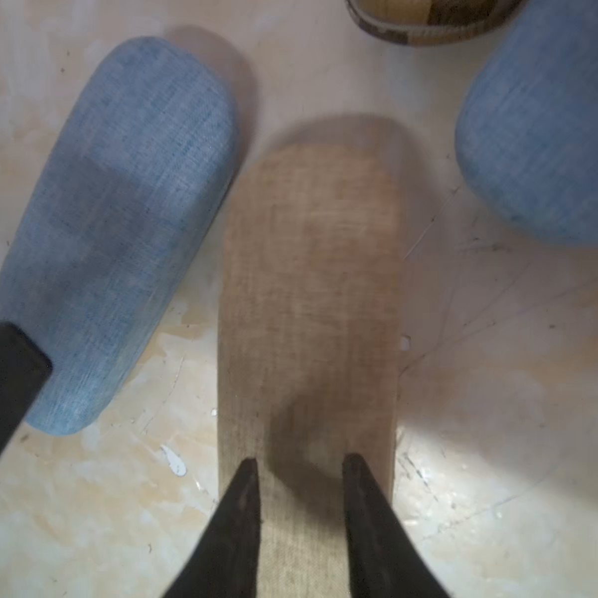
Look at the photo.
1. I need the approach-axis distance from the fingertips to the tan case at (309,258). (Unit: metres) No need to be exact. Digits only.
0.03
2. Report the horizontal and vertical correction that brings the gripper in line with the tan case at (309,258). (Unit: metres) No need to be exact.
0.00 right and 0.05 up
